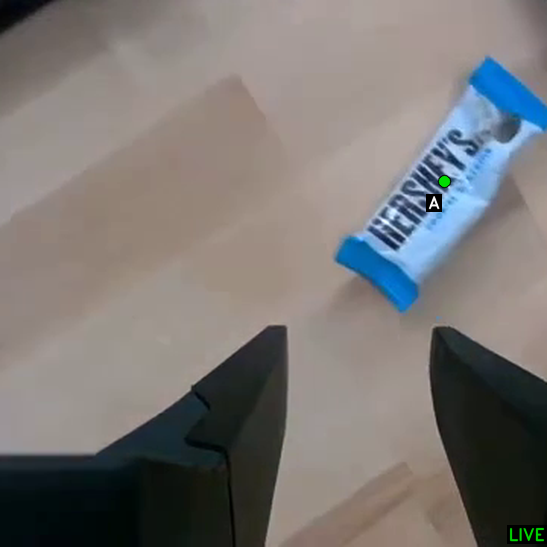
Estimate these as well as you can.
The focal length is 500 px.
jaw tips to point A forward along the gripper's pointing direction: 8.6 centimetres
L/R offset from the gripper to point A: right 3.3 centimetres
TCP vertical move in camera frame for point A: up
